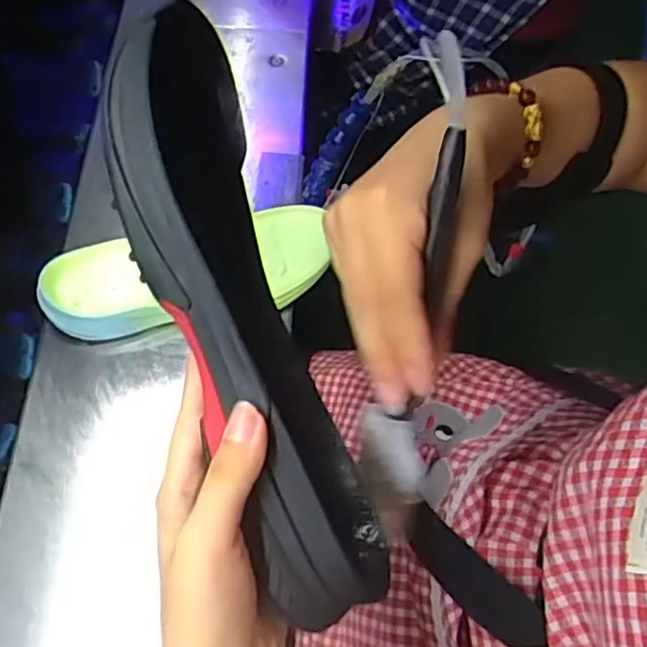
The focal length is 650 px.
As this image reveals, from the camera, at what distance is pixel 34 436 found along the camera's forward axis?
0.578 meters

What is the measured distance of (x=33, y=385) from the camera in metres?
0.595

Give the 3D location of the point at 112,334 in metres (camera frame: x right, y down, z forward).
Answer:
(-0.200, 0.010, 0.609)

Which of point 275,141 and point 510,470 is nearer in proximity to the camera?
point 510,470

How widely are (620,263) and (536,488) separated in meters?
0.481

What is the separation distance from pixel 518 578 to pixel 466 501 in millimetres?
55

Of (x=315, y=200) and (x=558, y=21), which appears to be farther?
(x=558, y=21)

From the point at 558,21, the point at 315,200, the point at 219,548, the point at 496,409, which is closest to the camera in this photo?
the point at 219,548

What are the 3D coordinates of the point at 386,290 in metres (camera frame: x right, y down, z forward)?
(0.025, -0.013, 0.256)

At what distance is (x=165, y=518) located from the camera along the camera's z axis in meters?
0.269

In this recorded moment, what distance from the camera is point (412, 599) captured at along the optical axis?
46.0cm

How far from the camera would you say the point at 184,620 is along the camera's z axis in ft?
0.772

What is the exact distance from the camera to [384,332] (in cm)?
26.3

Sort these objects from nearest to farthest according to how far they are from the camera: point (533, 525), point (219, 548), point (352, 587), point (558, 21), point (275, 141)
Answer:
point (219, 548)
point (352, 587)
point (533, 525)
point (275, 141)
point (558, 21)

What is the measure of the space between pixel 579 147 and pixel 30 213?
2.138 feet

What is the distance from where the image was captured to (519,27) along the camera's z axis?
2.949 feet

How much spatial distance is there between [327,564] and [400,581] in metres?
0.233

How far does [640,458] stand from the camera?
0.302m

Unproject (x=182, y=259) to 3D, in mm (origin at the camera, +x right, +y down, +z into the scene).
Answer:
(-58, -26, 264)

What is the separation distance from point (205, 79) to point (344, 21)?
736 millimetres

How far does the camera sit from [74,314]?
1.980ft

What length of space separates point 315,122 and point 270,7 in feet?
1.446
